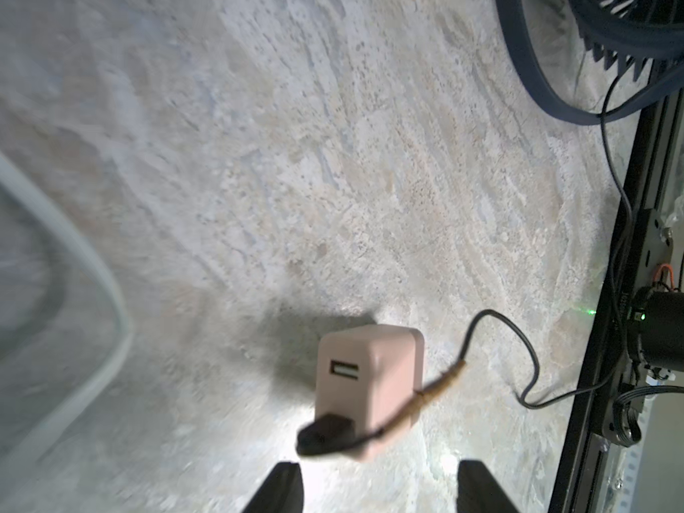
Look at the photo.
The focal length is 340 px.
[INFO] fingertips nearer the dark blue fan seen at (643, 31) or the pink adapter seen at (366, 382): pink adapter
